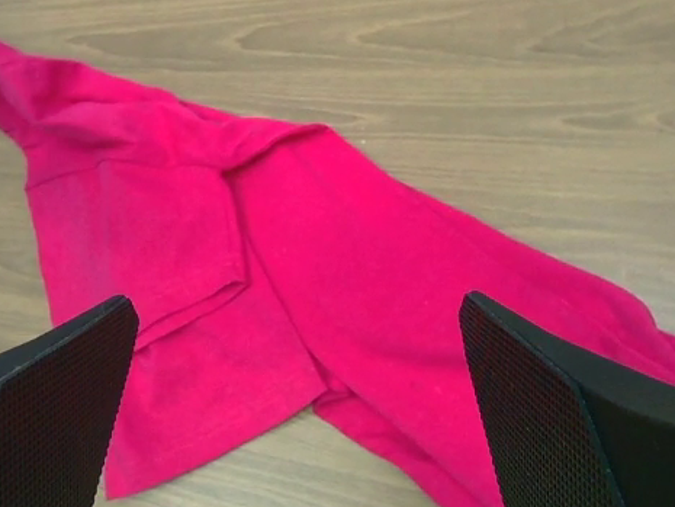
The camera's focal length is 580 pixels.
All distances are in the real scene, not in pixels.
Point [434, 390] is how far from point [79, 403]?
Answer: Just about 11 in.
Depth of point [79, 403] from the viewer?
Answer: I'd estimate 5 in.
Tell me the distance from the viewpoint to point [434, 390].
Answer: Its depth is about 14 in.
If I'm looking through this camera, how far away is point [99, 254]?
Answer: I'd estimate 18 in.
Point [82, 164] is how far from point [199, 153]?
Answer: Looks like 5 in.
